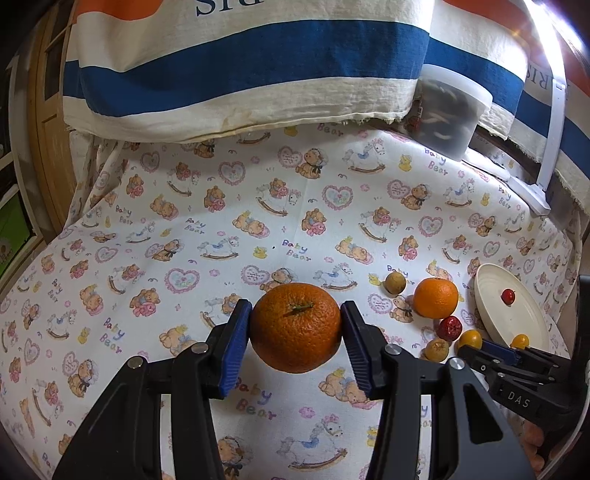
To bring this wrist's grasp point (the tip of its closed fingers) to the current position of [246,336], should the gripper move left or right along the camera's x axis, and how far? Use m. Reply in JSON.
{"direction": "left", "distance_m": 0.023}

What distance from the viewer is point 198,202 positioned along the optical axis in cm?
27.7

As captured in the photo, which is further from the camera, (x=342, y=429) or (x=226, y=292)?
(x=226, y=292)

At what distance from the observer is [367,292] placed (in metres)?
0.225

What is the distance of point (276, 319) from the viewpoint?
10.0cm

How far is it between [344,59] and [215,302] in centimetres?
24.7

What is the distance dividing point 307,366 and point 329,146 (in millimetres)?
209

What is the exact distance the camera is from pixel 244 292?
0.665 feet

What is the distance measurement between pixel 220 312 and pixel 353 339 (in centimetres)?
12.8

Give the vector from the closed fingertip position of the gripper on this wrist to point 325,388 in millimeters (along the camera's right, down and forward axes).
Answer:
(24, 70, 13)

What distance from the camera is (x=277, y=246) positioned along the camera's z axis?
0.259 meters

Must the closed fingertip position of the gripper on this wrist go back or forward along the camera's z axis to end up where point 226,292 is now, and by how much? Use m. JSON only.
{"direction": "forward", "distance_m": 0.068}

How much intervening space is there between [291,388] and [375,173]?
0.733ft

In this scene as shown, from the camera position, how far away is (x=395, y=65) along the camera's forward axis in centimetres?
14.4

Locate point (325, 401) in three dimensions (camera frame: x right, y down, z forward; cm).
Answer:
(2.3, 11.2, 13.4)

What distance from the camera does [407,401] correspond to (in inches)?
1.93

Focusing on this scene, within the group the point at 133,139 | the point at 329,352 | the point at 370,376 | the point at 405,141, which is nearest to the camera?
the point at 370,376

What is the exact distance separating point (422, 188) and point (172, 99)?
0.284 meters

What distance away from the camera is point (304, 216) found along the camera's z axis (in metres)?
0.276

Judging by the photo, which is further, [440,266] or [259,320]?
[440,266]

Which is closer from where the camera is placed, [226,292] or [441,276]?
[226,292]

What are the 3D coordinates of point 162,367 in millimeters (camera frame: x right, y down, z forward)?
(-50, 46, 66)

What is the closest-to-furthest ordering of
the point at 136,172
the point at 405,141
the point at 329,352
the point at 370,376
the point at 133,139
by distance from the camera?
the point at 370,376 < the point at 329,352 < the point at 133,139 < the point at 405,141 < the point at 136,172

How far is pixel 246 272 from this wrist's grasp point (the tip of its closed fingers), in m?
0.104

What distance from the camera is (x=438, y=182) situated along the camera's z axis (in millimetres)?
218

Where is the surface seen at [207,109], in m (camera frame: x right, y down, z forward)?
(-0.081, -0.127, 0.172)
